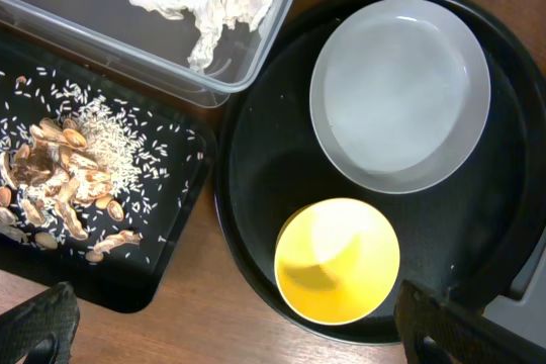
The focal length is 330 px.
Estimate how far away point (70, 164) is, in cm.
30.0
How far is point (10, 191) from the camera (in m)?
0.303
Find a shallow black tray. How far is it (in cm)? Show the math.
Location: (115, 283)
Edge pixels: (10, 271), (83, 69)
Size in the image = sqrt((83 - 10)^2 + (271 - 69)^2) = 215 px
Real size ≈ 19.5 cm
Distance = focal length * real size / size in the image = 330 * 19.5 / 215 = 29.9 cm
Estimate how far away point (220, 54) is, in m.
0.307
